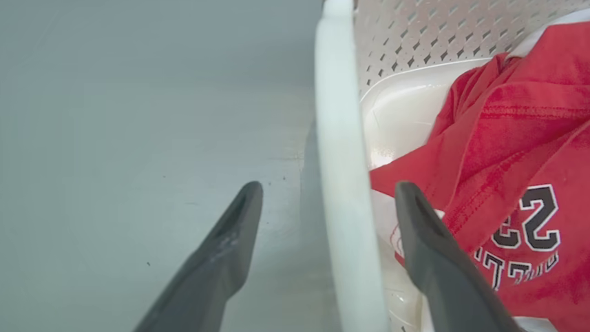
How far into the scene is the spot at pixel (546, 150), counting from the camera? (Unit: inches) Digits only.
5.4
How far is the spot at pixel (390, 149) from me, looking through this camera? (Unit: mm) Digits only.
204
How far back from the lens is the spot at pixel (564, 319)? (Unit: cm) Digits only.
15.6
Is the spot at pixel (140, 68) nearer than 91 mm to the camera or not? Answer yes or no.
no
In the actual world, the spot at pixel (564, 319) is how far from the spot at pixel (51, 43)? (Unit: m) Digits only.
0.345
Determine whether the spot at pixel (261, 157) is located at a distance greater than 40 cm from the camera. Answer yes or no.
no
